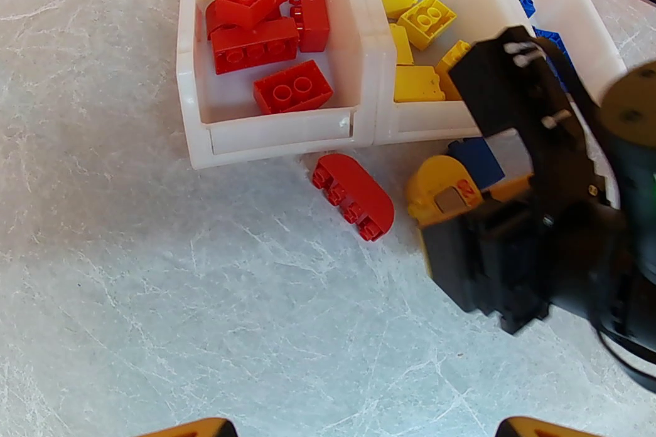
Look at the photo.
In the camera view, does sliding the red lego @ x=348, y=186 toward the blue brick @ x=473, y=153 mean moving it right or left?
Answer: right
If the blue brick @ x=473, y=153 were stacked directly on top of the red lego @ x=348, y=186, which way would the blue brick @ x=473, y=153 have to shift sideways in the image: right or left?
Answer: left
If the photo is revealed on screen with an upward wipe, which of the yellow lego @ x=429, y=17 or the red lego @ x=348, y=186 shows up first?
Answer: the red lego
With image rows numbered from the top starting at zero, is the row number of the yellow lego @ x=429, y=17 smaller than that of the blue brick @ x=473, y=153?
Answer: yes
